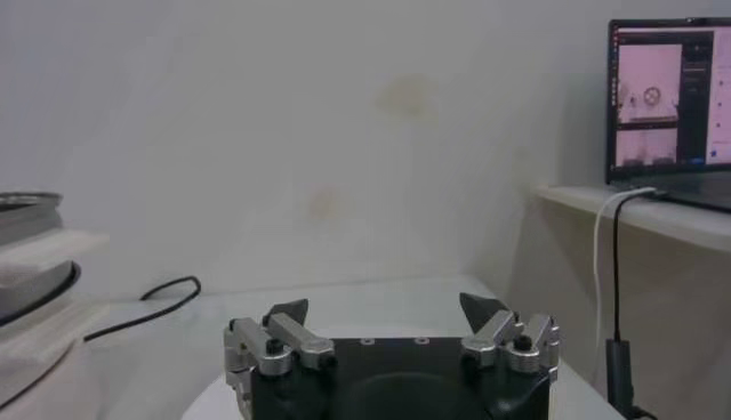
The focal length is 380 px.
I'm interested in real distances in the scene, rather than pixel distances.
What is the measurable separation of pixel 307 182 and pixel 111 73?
337 millimetres

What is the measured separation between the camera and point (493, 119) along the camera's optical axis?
2.160ft

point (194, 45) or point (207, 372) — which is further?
point (194, 45)

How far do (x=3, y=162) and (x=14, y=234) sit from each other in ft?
1.493

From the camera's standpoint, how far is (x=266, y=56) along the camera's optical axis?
58.7 cm

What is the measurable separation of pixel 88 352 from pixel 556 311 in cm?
79.7

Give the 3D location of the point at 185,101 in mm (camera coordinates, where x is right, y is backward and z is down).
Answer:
(-287, -586, -182)

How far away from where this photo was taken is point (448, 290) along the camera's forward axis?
0.639 m

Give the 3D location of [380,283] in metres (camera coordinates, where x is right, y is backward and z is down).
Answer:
(0.022, -0.671, 0.118)

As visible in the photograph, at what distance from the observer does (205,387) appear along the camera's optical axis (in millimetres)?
415

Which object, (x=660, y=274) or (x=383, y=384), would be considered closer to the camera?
(x=383, y=384)

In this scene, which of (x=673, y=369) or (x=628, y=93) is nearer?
(x=628, y=93)

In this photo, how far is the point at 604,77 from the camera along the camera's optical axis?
66.8 centimetres

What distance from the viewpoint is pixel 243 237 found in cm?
64.3

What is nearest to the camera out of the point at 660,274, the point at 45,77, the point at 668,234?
the point at 668,234

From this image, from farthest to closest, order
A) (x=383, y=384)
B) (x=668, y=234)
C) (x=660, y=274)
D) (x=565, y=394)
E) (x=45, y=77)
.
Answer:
(x=660, y=274) > (x=45, y=77) > (x=668, y=234) > (x=565, y=394) > (x=383, y=384)

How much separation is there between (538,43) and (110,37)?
2.240ft

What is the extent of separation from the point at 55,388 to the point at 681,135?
0.880 m

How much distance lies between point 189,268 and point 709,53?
937 mm

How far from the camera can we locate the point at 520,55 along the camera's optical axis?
0.641m

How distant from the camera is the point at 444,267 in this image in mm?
704

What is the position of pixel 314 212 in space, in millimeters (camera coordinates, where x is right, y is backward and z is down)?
(-93, -650, -7)

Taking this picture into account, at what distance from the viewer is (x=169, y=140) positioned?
0.599m
